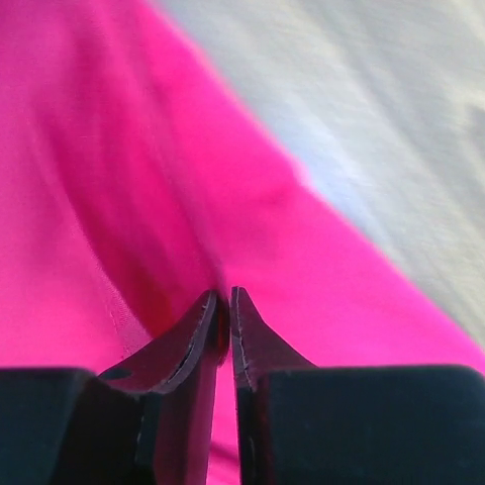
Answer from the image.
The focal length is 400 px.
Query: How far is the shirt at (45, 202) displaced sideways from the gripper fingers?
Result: 6.5 centimetres to the left
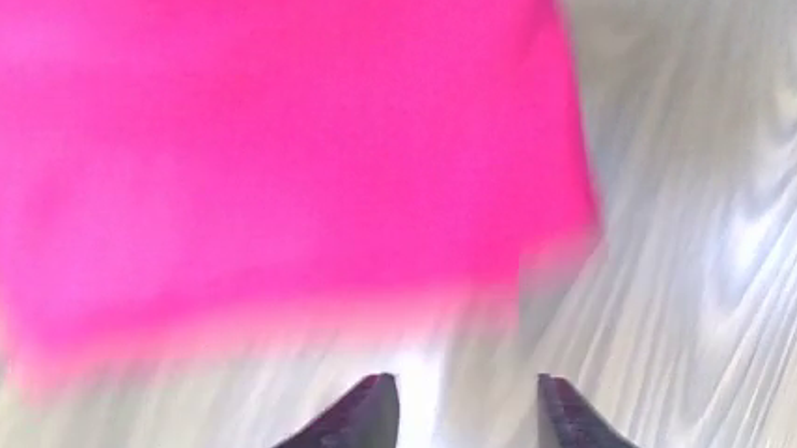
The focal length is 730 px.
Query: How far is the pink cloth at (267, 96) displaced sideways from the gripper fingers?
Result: 7.8 centimetres to the left
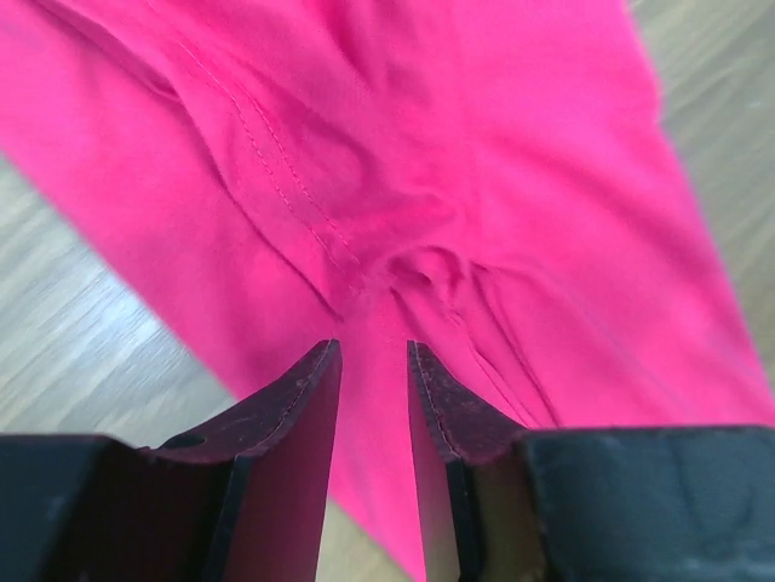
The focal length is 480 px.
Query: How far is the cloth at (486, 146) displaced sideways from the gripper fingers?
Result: 4.4 centimetres to the right
